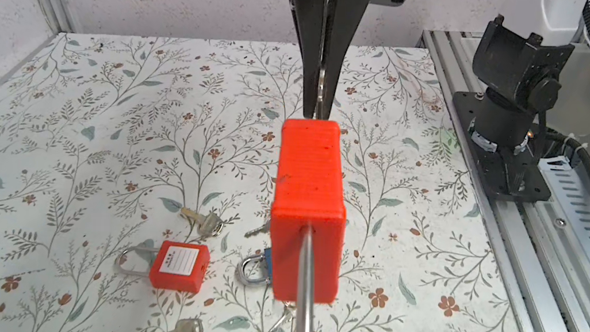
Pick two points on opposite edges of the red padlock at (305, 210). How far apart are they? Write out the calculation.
Real size ≈ 2.0 cm
Edge pixels: (271, 208), (345, 214)
Size in pixels = √((345 − 271)² + (214 − 208)²) = 74 px
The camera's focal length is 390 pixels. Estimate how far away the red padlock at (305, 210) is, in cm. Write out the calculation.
Depth = focal length × real size / size in pixels = 390 × 2.0 / 74 = 10.5 cm
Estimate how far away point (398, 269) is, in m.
0.380
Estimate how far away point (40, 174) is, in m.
0.476
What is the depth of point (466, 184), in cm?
46.2
